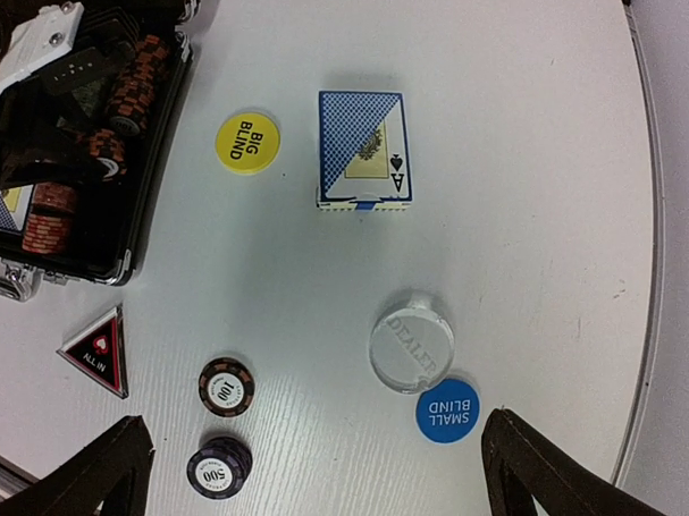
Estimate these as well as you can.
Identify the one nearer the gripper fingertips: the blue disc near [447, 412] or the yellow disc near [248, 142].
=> The blue disc.
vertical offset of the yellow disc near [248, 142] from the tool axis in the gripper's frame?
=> Up by 0.030 meters.
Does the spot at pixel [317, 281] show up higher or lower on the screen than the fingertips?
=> Higher.
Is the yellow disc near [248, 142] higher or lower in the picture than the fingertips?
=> Higher.
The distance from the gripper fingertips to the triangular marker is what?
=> 0.238 meters.
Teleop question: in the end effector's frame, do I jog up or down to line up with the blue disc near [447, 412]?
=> Down.
